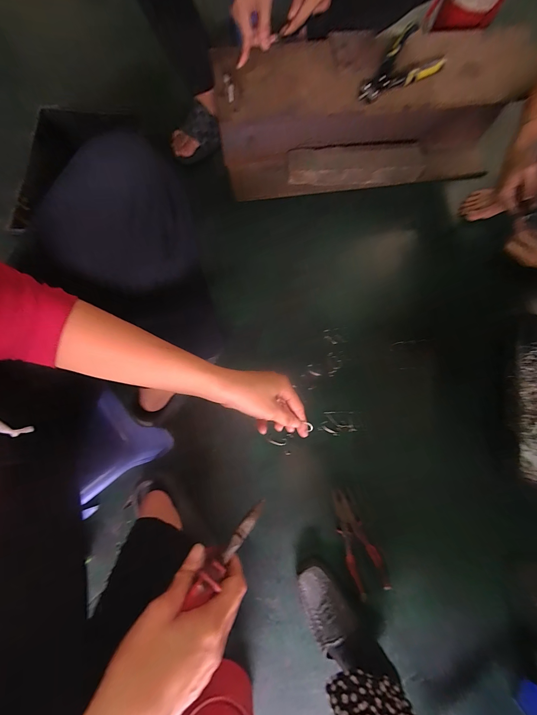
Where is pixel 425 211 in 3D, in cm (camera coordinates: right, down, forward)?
(42.5, -39.5, 75.7)

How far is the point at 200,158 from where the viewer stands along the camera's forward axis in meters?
0.758

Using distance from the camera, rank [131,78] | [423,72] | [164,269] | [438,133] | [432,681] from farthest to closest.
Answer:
[131,78], [438,133], [423,72], [432,681], [164,269]

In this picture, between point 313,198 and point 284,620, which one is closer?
point 284,620

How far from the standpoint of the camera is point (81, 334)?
26.8cm

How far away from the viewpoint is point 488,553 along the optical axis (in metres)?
0.551

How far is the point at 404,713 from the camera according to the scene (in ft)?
1.278

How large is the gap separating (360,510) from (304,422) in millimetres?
357

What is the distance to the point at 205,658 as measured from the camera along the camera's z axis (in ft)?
0.644

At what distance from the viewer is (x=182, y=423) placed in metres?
0.603

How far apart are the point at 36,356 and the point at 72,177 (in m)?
0.184

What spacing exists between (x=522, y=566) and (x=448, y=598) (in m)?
0.155

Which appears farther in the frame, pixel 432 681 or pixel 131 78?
pixel 131 78

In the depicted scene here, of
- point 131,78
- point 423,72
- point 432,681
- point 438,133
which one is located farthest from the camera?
point 131,78

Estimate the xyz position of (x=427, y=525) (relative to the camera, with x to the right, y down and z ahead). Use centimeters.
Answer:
(33.4, 35.3, 58.3)

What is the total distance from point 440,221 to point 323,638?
979 millimetres

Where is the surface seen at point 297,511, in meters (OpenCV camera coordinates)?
(0.059, 0.316, 0.569)

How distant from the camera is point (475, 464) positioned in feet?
1.882

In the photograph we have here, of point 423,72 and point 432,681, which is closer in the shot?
point 432,681

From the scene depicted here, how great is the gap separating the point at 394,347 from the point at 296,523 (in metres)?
0.441

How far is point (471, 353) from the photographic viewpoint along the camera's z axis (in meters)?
0.588

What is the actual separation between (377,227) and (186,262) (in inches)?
24.80

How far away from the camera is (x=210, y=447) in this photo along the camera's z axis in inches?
23.43
